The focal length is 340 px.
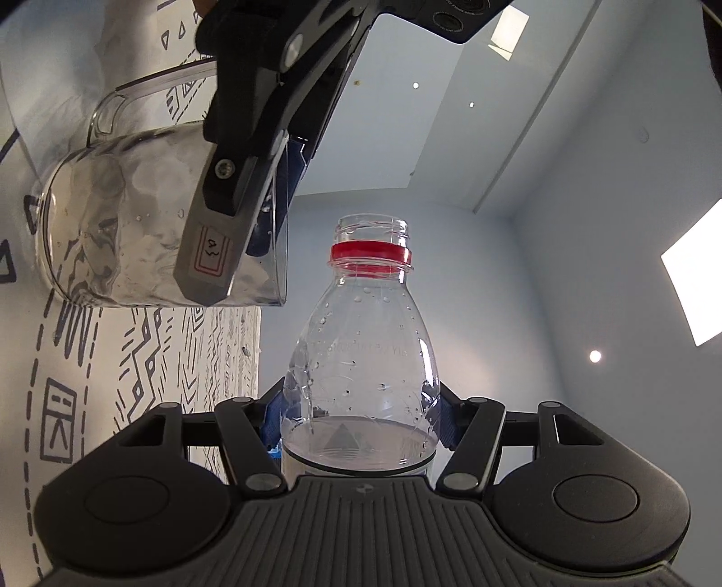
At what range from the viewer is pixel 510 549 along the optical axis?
0.036 meters

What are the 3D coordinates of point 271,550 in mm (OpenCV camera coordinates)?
(-14, 35, 38)

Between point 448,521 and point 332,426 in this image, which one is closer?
point 448,521

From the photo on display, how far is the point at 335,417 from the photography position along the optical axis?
100 millimetres

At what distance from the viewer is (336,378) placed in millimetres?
103

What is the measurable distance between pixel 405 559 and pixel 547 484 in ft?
0.102

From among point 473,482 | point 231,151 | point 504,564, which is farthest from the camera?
point 231,151

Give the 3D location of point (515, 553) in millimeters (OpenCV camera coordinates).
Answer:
(22, 35, 36)

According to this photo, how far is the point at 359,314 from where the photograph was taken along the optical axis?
0.340 ft

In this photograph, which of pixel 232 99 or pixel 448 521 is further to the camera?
pixel 232 99

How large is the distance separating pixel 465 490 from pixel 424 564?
0.021 metres

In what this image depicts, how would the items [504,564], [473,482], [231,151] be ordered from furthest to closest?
[231,151] > [473,482] > [504,564]

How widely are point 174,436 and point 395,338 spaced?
70 mm

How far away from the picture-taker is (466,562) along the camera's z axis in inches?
1.40

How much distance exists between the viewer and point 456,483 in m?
0.057

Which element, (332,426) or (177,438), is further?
(332,426)

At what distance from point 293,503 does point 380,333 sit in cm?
6.2

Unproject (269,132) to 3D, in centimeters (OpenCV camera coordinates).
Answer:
(-2.9, -5.2, 8.6)

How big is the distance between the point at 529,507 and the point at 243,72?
11.5cm

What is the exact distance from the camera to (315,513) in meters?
0.047

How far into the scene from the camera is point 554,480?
0.050 m

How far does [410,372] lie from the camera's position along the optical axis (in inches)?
4.19

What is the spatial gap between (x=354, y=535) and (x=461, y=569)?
17mm
